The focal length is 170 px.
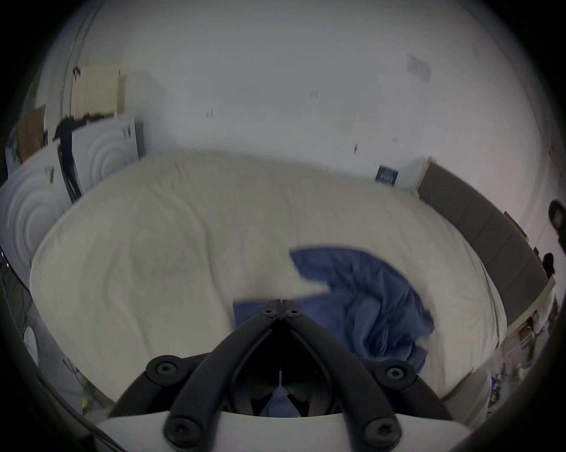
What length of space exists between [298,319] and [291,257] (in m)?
0.29

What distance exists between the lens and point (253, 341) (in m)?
0.06

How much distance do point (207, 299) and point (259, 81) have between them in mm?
1105

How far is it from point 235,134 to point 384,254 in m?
1.05

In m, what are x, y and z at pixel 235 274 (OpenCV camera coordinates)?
(-0.094, 0.094, 0.313)

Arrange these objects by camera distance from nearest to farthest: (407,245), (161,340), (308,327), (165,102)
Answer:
1. (308,327)
2. (161,340)
3. (407,245)
4. (165,102)

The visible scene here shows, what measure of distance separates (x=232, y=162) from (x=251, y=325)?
2.839 ft

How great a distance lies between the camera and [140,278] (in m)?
0.25

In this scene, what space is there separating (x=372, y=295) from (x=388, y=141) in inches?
42.77

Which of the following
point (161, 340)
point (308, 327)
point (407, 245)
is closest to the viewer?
point (308, 327)

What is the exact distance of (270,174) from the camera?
2.461 ft

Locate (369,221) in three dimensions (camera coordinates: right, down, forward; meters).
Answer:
(0.312, -0.020, 0.557)

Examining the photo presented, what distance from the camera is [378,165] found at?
1.02 metres

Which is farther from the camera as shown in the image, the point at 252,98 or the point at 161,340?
the point at 252,98

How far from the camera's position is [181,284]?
0.882ft

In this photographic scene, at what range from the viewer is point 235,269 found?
321mm

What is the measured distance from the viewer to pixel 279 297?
0.961 feet

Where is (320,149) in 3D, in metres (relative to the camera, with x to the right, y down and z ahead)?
(0.243, -0.503, 0.991)

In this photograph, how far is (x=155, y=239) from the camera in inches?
13.12

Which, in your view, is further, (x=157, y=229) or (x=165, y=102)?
(x=165, y=102)

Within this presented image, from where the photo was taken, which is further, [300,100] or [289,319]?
[300,100]

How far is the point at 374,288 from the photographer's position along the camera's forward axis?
0.31m

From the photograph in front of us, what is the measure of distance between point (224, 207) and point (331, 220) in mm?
331
